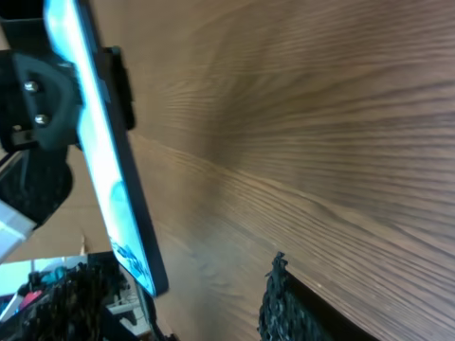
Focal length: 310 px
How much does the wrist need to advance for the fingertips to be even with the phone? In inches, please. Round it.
Approximately 3 inches
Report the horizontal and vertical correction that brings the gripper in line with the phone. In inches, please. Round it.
Left by 2 inches; up by 3 inches
